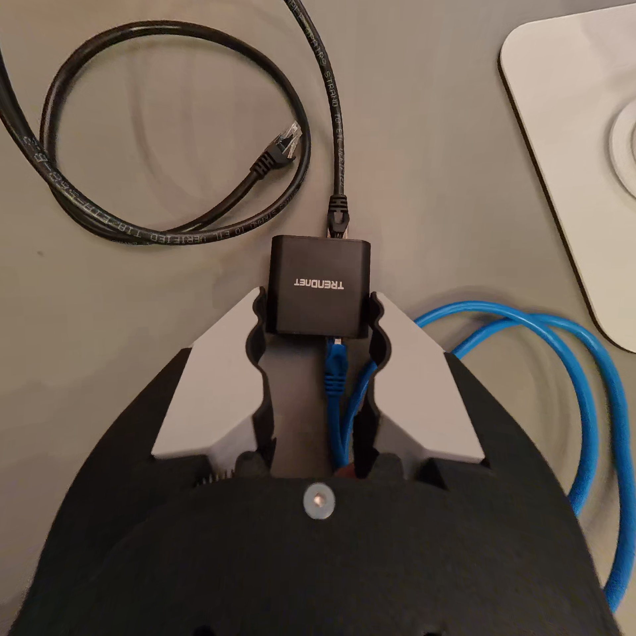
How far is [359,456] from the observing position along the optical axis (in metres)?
0.143

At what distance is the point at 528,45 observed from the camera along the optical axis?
0.583 ft

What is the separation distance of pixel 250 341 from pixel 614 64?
296 mm

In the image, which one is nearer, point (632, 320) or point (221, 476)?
point (221, 476)

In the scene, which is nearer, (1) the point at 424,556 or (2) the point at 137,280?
(1) the point at 424,556

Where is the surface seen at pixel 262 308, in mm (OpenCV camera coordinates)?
(-26, -4, 127)

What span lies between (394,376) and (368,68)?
0.205 meters

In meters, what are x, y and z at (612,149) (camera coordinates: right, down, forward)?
(0.182, -0.104, 0.164)

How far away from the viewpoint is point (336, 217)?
5.76 inches

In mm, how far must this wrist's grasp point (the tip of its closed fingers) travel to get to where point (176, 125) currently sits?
137

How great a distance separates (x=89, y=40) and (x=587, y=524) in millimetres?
395

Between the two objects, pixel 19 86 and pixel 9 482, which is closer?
pixel 9 482

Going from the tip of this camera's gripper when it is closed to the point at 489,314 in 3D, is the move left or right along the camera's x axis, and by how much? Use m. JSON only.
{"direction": "right", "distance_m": 0.100}

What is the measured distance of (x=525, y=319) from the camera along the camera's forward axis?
14.4cm

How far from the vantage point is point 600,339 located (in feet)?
0.515

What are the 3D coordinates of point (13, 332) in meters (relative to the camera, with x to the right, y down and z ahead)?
(-0.165, 0.008, 0.145)

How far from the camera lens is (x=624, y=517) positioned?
0.454ft

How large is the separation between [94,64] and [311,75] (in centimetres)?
13.7

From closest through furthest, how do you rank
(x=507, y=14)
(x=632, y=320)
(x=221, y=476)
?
(x=221, y=476) → (x=632, y=320) → (x=507, y=14)

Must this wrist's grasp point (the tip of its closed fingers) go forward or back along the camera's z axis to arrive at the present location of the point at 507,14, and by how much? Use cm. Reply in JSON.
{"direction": "forward", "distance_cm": 3.2}

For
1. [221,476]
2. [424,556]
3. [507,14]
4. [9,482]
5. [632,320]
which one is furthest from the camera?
[507,14]

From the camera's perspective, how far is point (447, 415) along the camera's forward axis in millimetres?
70

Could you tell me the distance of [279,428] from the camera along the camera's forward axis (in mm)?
144

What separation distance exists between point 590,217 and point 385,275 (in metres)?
0.132

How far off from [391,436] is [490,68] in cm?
24.5

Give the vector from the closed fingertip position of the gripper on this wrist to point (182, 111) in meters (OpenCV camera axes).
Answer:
(-0.085, -0.114, 0.014)

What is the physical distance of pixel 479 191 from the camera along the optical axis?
6.57 inches
